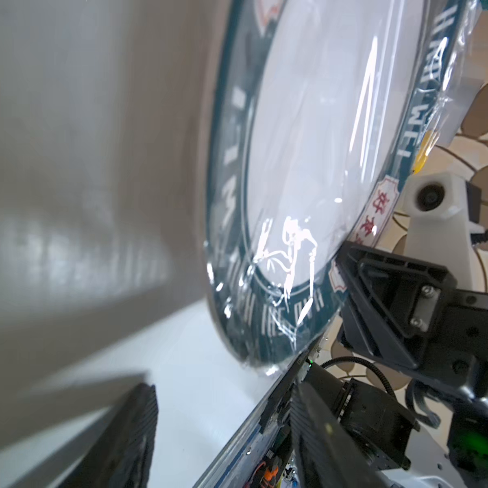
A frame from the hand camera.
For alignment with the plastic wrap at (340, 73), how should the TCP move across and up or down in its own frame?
right by 3.9 centimetres; up by 9.4 centimetres
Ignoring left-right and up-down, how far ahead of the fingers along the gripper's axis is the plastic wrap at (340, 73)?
4.4 centimetres
